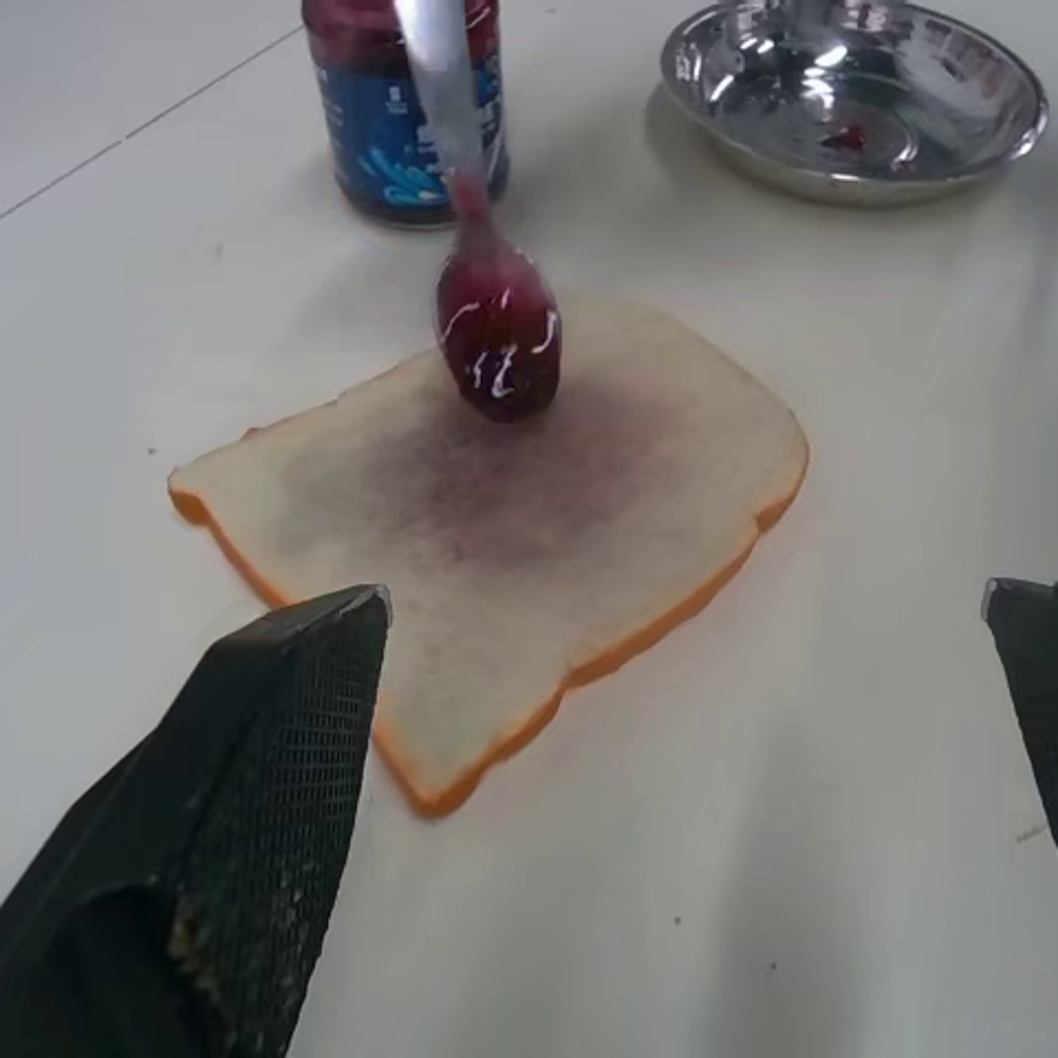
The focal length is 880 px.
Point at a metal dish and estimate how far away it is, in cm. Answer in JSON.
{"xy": [860, 89], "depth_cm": 33.8}
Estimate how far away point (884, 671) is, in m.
0.19
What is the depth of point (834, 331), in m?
0.26
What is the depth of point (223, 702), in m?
0.07
